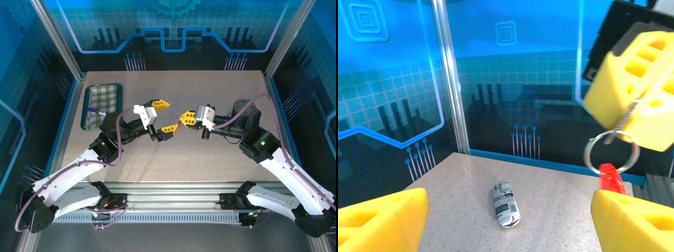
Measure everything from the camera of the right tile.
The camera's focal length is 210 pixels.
Input: What's the left-right, up-down, front-back correction to get the jaws on the key located at x=630, y=114 in centimeters? Leave out the unit. Use signs: + is right and up and forward.
Output: [5.2, 3.7, 1.4]
